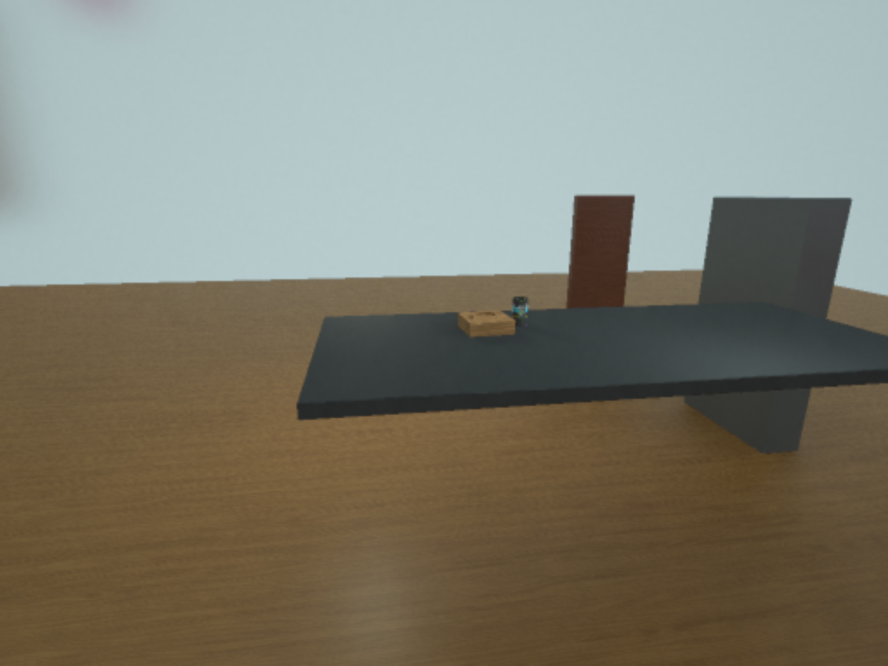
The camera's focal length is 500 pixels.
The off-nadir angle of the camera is 74 degrees.
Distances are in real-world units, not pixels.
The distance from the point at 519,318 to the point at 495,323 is 10.0 centimetres.
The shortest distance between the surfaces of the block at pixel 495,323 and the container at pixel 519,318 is 2.2 centimetres.
